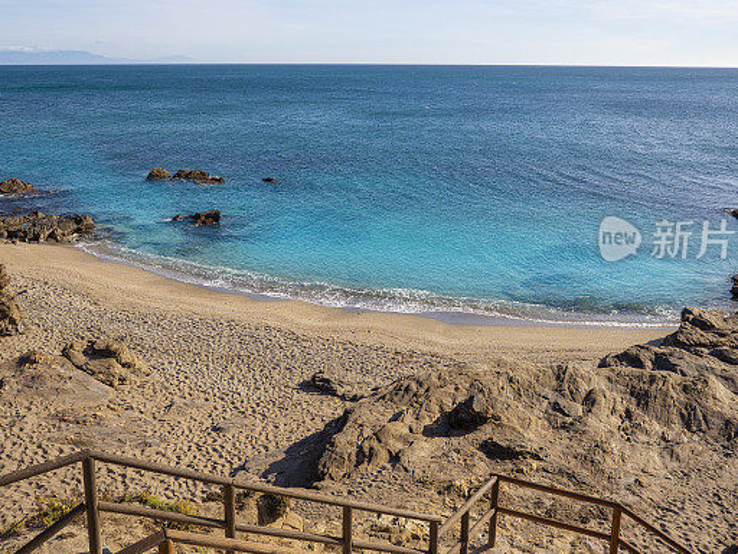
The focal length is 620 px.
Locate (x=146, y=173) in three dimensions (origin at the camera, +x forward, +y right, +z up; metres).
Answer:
(46.16, -16.91, 7.83)

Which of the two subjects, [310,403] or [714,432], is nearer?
[714,432]

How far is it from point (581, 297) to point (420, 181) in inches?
848

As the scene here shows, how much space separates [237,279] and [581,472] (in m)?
18.5

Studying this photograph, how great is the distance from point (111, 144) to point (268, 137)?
1591cm

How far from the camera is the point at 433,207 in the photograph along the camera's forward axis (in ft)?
128

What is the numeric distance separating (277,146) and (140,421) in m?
48.6

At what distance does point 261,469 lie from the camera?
40.1 feet

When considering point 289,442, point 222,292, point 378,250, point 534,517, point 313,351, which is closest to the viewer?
point 534,517

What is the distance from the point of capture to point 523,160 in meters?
54.8

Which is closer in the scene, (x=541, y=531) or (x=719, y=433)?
(x=541, y=531)

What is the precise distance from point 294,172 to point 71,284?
26.2 m

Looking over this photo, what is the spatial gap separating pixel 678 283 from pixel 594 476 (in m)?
20.1

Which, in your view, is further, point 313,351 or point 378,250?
point 378,250

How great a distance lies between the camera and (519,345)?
21499mm

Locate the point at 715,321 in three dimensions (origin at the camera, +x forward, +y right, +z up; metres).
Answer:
(20.86, 11.18, -1.38)

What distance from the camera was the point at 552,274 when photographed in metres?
28.8

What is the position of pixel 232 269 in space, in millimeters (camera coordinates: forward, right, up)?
(28140, -6222, 387)

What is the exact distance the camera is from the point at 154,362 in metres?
17.5

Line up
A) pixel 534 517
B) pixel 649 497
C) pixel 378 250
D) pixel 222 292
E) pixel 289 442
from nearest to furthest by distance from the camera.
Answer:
1. pixel 534 517
2. pixel 649 497
3. pixel 289 442
4. pixel 222 292
5. pixel 378 250

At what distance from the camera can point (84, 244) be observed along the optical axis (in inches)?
1203

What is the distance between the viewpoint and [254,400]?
15855 mm

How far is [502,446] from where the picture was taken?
11.7 meters
